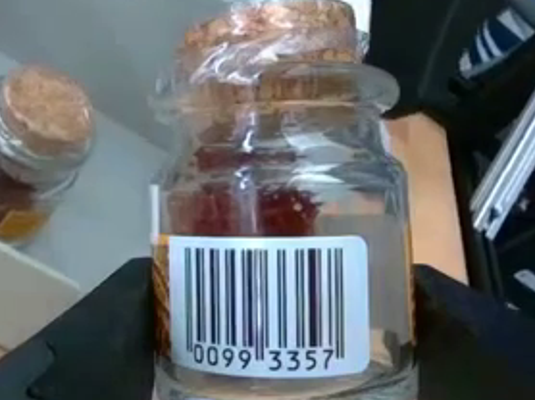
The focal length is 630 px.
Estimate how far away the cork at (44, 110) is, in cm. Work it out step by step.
Actual size ≈ 2.7 cm
Edge pixels: (0, 110), (91, 110)
Apparent size = 91 − 0 = 91 px
Depth = focal length × actual size ÷ apparent size = 630 × 2.7 ÷ 91 = 18.7 cm
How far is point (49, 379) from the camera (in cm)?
6.5
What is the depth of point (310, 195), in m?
0.079
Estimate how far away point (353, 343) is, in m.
0.077
